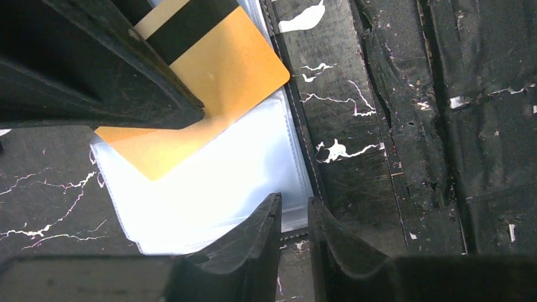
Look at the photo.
Along the gripper's forward direction, how far do the fingertips have left to the gold credit card? [centimeters]
About 4.9 centimeters.

Sideways adjustment for the gold credit card? [centimeters]
Probably 4.0 centimeters to the left.

